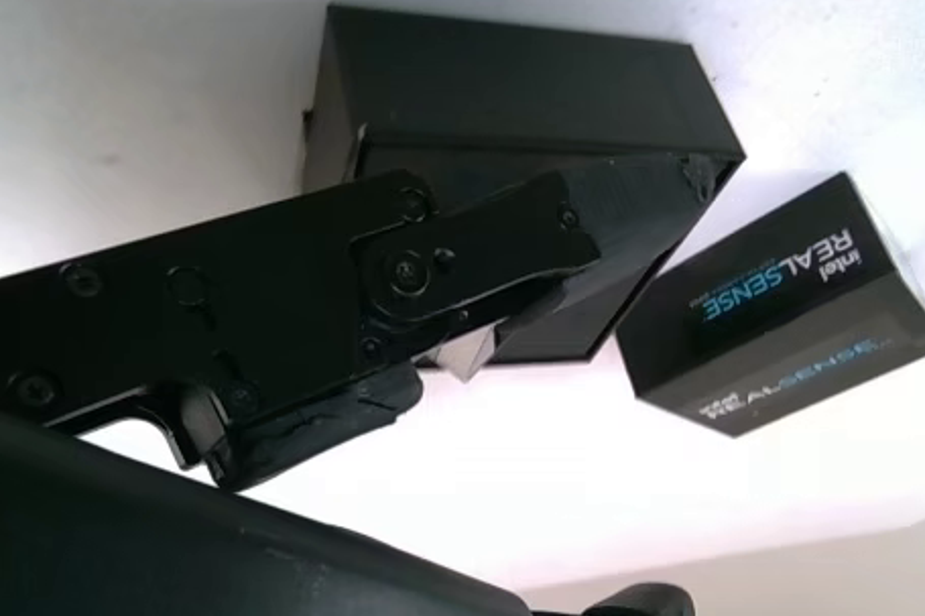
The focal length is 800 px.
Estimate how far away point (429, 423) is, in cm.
35.4
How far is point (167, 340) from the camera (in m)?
0.079
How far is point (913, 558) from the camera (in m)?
1.258
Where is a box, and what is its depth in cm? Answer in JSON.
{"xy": [795, 310], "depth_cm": 25.3}
